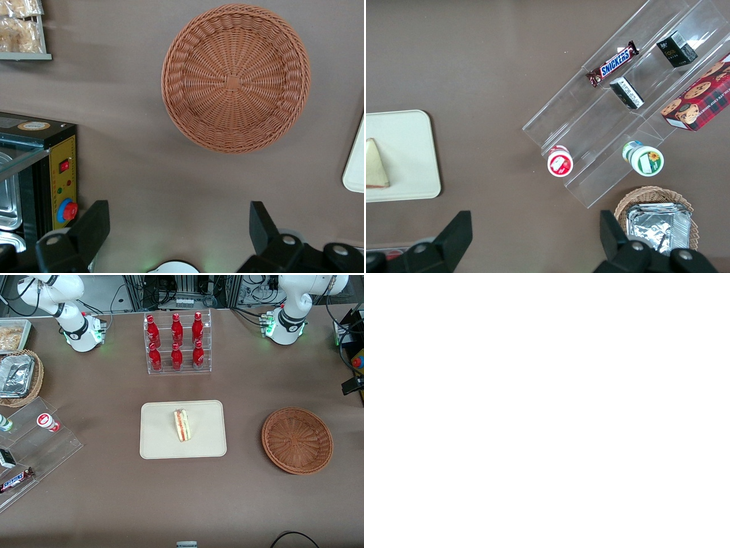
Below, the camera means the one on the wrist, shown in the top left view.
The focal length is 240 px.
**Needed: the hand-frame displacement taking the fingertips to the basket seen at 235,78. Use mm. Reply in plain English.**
Approximately 92 millimetres right, 98 millimetres up and 365 millimetres forward.

